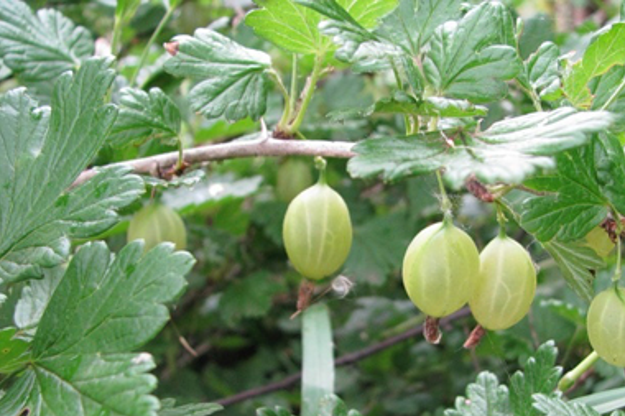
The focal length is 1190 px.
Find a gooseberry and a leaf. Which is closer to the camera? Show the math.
Gooseberry: at (318, 232), depth ≈ 24.2 cm
Leaf: at (482, 148), depth ≈ 20.5 cm
Depths: 20.5 < 24.2
Closer: leaf
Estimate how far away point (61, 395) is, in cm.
20.4
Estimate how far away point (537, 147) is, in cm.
19.9
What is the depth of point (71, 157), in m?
0.223
